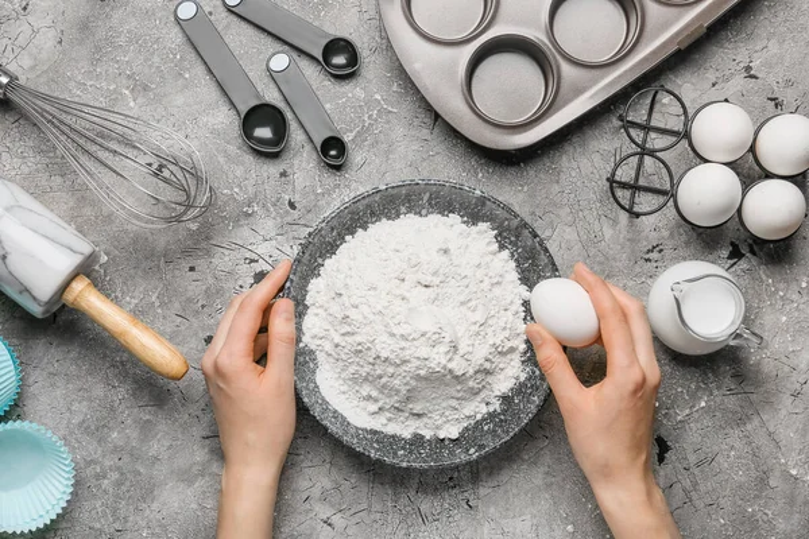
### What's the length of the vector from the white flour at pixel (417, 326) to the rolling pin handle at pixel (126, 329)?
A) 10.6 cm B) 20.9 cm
B

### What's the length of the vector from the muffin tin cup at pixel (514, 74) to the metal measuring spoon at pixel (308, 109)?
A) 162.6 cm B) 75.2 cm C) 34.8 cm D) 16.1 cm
D

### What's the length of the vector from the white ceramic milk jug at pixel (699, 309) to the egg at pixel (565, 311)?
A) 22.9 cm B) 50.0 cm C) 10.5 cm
C

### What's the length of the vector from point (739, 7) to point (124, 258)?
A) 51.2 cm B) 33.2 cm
A

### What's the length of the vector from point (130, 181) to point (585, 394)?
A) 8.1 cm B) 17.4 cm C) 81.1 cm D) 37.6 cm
D

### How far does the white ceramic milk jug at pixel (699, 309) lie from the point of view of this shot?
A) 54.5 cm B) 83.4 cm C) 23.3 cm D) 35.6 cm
B

